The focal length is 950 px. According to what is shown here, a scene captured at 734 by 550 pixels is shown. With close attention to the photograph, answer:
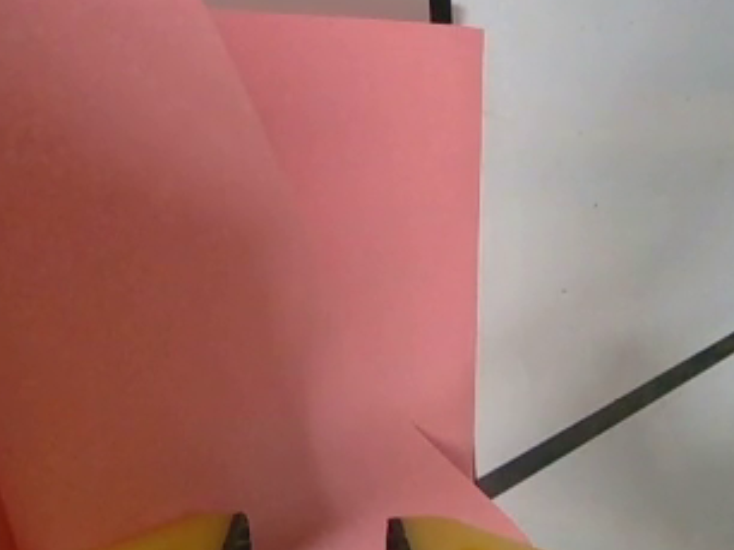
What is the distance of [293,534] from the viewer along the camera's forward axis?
0.100 metres

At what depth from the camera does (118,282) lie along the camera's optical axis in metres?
0.081

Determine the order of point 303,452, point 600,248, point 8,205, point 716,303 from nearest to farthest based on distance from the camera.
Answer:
1. point 8,205
2. point 303,452
3. point 600,248
4. point 716,303

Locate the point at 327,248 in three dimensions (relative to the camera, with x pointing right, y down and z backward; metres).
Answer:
(-0.004, -0.003, -0.101)

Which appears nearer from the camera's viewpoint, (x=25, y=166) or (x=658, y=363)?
(x=25, y=166)

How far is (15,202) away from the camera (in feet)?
0.240

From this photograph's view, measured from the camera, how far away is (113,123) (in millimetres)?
78

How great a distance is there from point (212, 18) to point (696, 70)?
0.319ft

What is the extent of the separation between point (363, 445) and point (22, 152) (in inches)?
2.04

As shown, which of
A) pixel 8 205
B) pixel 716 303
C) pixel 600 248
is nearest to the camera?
pixel 8 205

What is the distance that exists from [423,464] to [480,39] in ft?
0.169

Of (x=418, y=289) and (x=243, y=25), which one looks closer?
(x=243, y=25)

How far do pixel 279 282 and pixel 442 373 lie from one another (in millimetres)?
32

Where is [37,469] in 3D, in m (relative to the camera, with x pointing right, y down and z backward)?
(-0.027, 0.016, -0.078)

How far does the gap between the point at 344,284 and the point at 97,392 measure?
32 millimetres

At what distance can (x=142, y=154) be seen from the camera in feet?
0.262

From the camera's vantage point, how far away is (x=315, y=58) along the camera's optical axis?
0.097m

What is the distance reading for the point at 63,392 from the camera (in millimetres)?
79

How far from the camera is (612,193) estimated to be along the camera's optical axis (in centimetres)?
14.2

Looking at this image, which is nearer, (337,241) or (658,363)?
(337,241)

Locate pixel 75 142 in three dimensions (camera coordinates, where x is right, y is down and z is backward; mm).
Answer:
(-24, -11, -76)

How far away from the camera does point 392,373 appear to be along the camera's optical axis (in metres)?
0.111

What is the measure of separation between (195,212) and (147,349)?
1.3 centimetres
